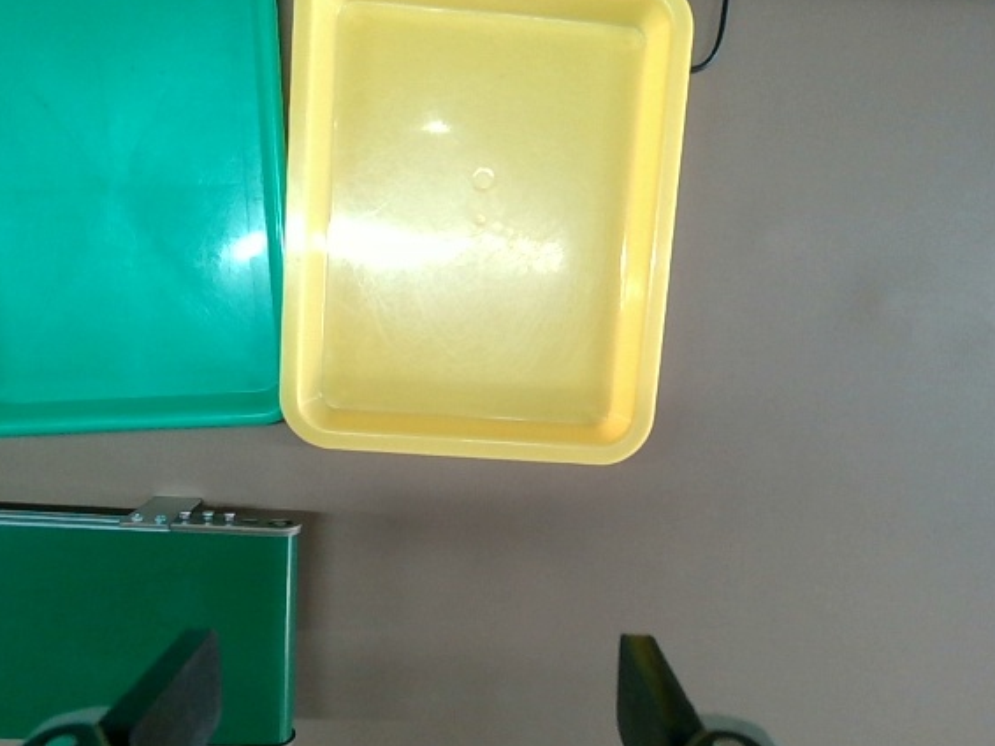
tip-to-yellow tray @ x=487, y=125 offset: Right 26 mm / up 217 mm / forward 344 mm
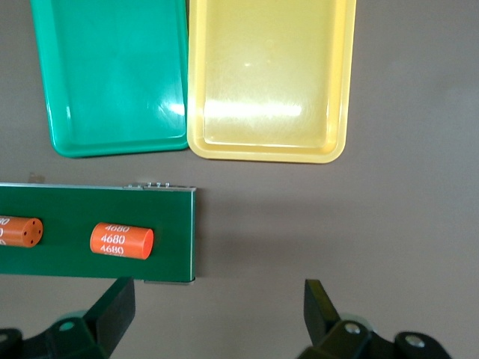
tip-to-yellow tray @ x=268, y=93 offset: Right 61 mm / up 171 mm / forward 359 mm
